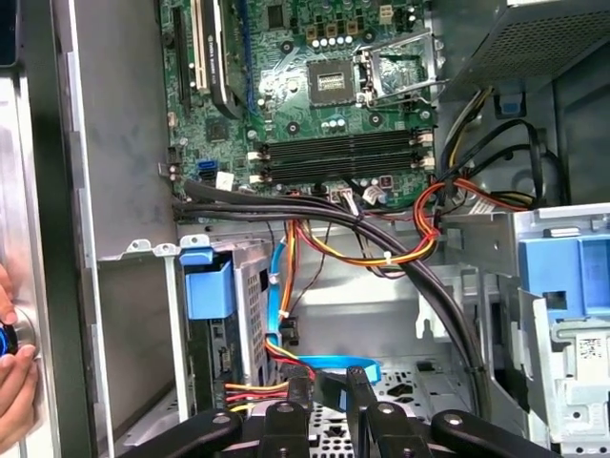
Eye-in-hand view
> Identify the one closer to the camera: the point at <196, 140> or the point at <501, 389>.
The point at <501, 389>.
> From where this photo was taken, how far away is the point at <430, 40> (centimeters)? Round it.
31 cm.
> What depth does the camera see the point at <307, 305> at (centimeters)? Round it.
37 cm.
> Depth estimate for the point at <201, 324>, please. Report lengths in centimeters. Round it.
22 cm.
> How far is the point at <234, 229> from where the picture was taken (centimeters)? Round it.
36 cm.
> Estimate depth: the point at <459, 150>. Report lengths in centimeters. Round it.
33 cm.
